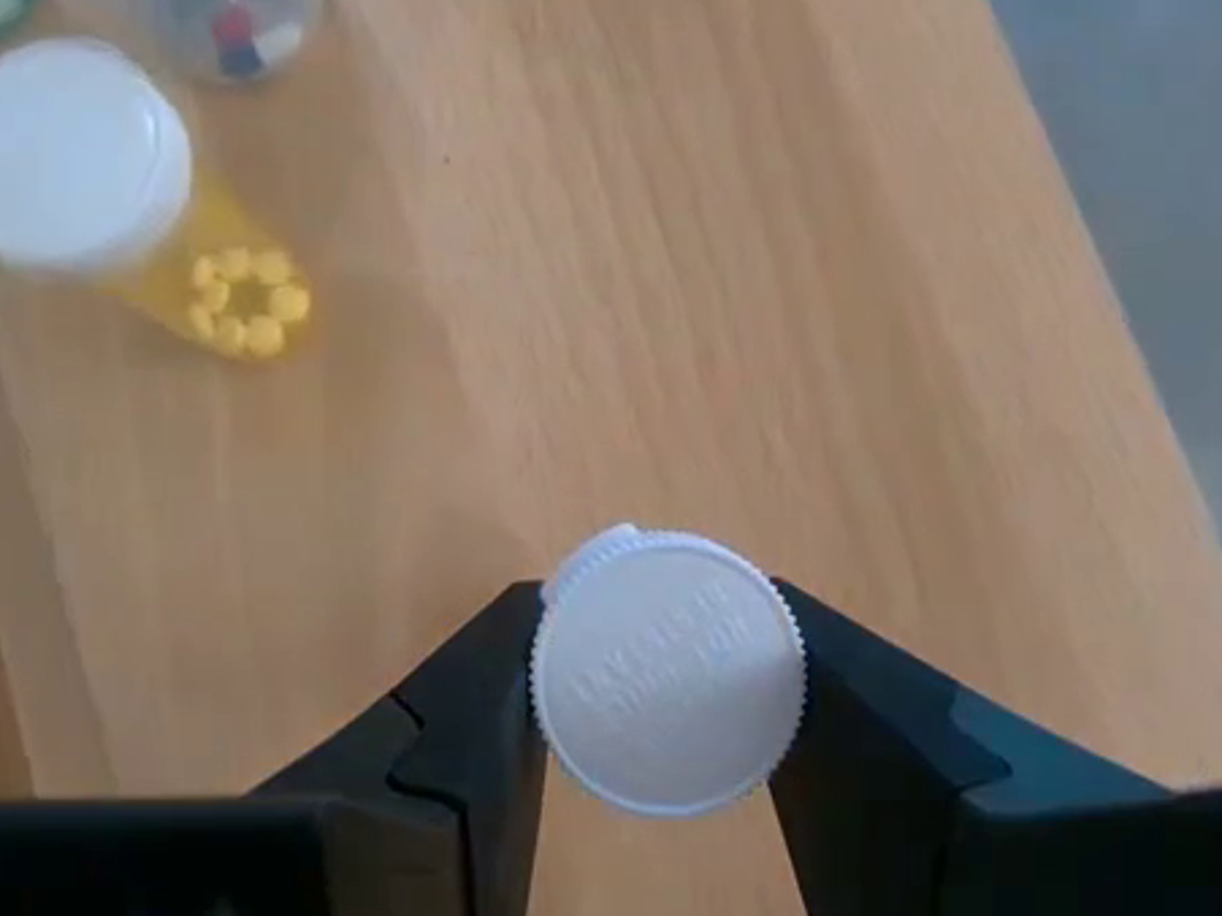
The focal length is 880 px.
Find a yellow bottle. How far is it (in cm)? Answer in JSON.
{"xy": [85, 196], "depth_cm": 9.8}
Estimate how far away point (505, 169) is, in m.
0.165
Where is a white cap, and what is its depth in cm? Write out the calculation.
Position in the image: (670, 651)
Edge pixels: (651, 815), (686, 535)
Size in pixels = sqrt((686 - 651)^2 + (815 - 535)^2) = 282 px
Real size ≈ 2.6 cm
Distance = focal length * real size / size in pixels = 880 * 2.6 / 282 = 8.1 cm
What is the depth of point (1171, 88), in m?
1.038
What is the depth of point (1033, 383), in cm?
15.9
